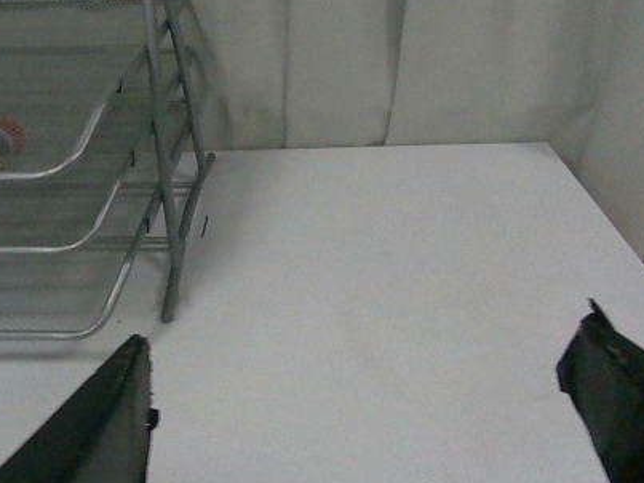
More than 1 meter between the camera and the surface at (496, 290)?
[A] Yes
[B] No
[B]
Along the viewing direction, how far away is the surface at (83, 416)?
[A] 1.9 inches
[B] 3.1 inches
[B]
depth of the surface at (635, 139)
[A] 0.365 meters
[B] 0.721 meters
[B]
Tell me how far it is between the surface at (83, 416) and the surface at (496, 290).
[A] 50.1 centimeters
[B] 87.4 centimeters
[A]
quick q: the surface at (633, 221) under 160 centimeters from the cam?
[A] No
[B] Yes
[B]
